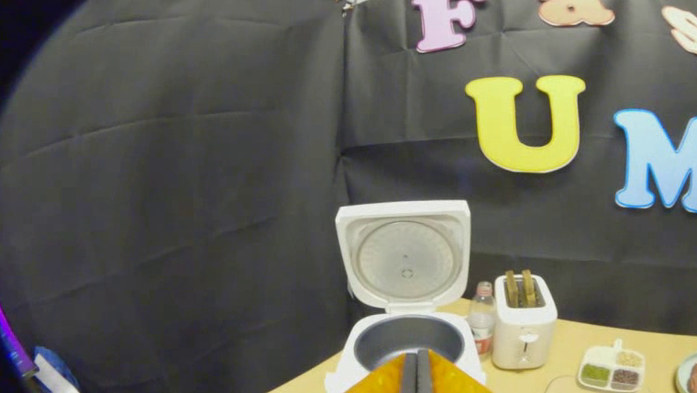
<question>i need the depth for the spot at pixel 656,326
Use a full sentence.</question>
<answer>Looking through the camera, the spot at pixel 656,326 is about 0.411 m away.</answer>
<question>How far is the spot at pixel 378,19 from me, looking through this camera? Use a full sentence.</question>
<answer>The scene depth at the spot at pixel 378,19 is 1.110 m.</answer>
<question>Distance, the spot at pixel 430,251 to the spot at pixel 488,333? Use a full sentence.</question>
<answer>As the crow flies, the spot at pixel 430,251 to the spot at pixel 488,333 is 0.272 m.</answer>
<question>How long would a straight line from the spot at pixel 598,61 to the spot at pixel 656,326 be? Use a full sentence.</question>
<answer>The actual distance between the spot at pixel 598,61 and the spot at pixel 656,326 is close to 0.948 m.</answer>
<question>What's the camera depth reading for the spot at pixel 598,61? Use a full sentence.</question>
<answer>Looking through the camera, the spot at pixel 598,61 is about 0.519 m away.</answer>
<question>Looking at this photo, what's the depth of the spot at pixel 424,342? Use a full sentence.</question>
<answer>In this image, the depth of the spot at pixel 424,342 is roughly 0.553 m.</answer>
